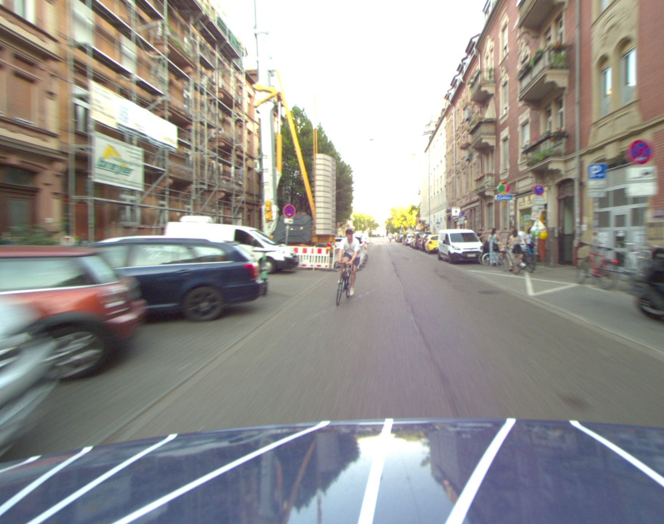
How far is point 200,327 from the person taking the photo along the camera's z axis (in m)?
6.84

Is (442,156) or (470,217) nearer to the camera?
(470,217)

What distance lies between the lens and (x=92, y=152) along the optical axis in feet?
51.9

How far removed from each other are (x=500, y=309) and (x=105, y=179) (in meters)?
16.3

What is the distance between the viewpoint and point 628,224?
985cm

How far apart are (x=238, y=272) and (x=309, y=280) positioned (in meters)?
6.96

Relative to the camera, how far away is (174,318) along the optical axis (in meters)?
6.76

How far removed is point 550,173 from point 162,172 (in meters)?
19.3

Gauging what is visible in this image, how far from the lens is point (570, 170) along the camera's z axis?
1284 cm

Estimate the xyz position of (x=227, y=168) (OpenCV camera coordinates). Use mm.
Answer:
(-7950, -7544, 30034)

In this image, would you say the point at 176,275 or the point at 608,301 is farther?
the point at 608,301

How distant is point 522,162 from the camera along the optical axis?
17817 millimetres

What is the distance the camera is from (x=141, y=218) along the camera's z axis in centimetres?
2050

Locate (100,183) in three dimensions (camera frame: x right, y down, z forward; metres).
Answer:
(-9.12, -3.24, 16.19)

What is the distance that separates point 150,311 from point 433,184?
165 ft

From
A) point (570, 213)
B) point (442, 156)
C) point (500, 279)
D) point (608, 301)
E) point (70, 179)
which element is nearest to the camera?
point (608, 301)

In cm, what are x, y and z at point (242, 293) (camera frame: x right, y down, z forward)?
(-155, 56, 703)

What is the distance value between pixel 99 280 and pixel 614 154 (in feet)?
43.6

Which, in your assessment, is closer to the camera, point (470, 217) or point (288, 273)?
point (288, 273)

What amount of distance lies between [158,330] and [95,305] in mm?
2795

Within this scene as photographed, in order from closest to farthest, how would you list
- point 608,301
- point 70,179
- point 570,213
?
point 608,301, point 570,213, point 70,179

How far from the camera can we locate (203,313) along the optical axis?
6898mm

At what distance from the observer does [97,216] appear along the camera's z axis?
18.0 m
